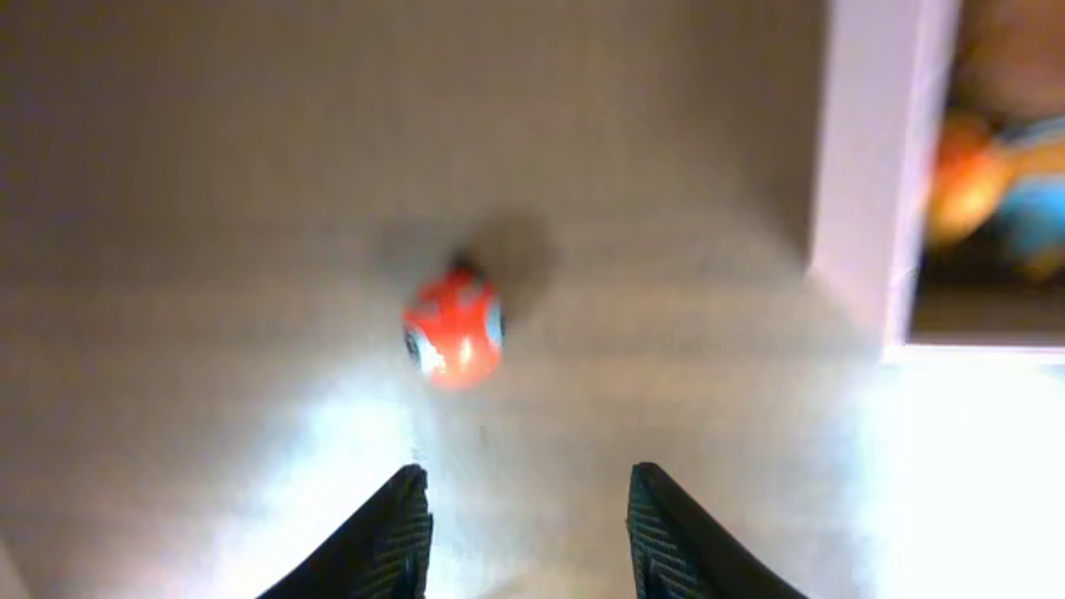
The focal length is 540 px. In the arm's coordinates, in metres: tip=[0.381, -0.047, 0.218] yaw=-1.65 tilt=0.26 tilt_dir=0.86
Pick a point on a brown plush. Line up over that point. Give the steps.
Brown plush: pixel (1010, 39)
Spot straight below the gripper: (614, 243)
Offset right in the picture ≈ 0.141 m
Offset up in the picture ≈ 0.094 m
Picture right, in the arm's axes = (cos(yaw), sin(yaw)) = (cos(-1.65), sin(-1.65)) = (-0.079, -0.997)
Picture up, in the arm's axes = (-sin(yaw), cos(yaw)) = (0.997, -0.079)
Move = offset right · picture right + offset up · picture up = 0.141 · (-0.079, -0.997) + 0.094 · (0.997, -0.079) = (0.083, -0.148) m
New position = tip + move = (0.381, -0.047) + (0.083, -0.148) = (0.464, -0.195) m
Length of the move = √(0.083² + (-0.148)²) = 0.170 m
Already lined up (within 0.02 m)? 0.170 ≥ 0.02, so no
